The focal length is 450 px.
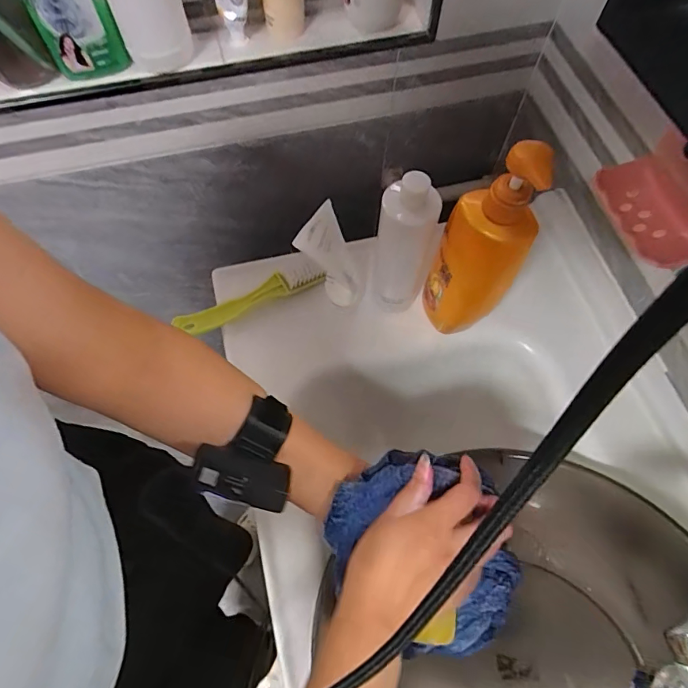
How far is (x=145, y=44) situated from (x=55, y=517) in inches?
20.64

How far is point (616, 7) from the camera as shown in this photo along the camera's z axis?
0.40 meters

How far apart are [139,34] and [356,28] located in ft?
0.90

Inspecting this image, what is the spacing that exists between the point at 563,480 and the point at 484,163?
565mm

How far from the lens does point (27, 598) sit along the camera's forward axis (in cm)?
21.0

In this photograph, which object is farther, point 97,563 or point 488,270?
point 488,270

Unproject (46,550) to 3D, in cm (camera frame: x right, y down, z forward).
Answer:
(-14.8, 10.3, 22.6)

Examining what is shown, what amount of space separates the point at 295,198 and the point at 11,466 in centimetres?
64.9

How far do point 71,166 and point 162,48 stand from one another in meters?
0.20

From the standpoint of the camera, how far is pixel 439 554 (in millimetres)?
333

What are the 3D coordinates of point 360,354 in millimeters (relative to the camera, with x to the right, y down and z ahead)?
(22, 13, 596)

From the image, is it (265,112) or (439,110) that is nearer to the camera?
(265,112)

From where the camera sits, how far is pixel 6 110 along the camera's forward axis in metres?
0.53

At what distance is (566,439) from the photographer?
0.10 meters

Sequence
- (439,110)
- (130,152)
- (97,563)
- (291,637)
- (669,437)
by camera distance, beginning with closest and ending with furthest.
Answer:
(97,563) < (291,637) < (669,437) < (130,152) < (439,110)

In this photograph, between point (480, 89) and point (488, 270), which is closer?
point (488, 270)

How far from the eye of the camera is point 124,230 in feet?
2.36

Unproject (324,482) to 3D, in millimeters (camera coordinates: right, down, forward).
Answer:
(-16, 114, 376)

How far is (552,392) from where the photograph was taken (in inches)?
23.97

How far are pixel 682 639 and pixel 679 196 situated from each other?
418mm

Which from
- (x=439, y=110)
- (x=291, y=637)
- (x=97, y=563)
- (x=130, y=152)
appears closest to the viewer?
(x=97, y=563)

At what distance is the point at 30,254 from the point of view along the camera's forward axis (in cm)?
25.4

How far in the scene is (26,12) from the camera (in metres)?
0.49
